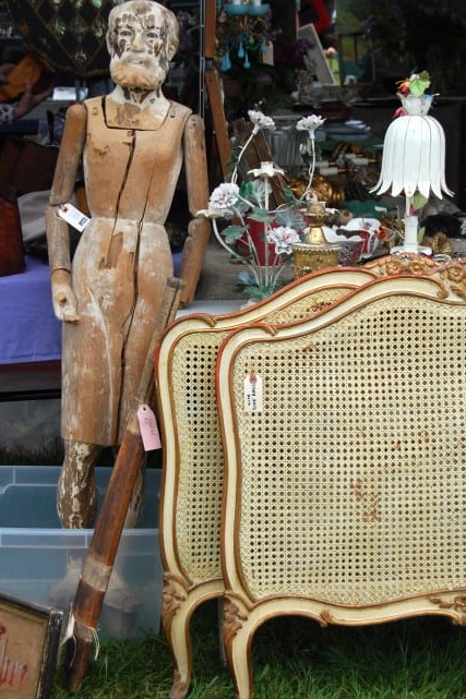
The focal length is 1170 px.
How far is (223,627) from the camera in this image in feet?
8.54

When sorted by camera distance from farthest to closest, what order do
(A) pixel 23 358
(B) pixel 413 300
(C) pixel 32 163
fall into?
(C) pixel 32 163
(A) pixel 23 358
(B) pixel 413 300

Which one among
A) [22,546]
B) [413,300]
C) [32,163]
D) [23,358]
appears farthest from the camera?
[32,163]

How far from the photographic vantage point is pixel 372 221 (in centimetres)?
337

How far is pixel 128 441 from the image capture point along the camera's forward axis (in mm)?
2714

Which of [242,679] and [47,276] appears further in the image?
[47,276]

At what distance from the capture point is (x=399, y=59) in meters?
7.66

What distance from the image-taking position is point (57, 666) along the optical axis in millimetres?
2781

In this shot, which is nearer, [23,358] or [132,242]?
[132,242]

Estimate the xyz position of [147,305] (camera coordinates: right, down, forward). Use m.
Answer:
(-0.22, -0.11, 2.98)

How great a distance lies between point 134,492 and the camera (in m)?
3.09

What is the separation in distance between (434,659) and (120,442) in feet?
3.14

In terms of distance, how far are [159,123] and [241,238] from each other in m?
0.41

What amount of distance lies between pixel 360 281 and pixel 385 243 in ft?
2.96

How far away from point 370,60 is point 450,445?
5943mm

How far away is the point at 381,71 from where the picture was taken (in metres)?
7.89

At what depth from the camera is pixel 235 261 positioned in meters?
3.40

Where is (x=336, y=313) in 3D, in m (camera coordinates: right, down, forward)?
(0.22, -0.08, 2.50)

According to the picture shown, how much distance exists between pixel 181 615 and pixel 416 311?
868mm

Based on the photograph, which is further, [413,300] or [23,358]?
[23,358]

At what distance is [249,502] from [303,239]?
0.76 metres

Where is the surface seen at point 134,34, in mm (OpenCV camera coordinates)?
(-244, -784, 2890)

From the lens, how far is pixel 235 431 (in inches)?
99.0
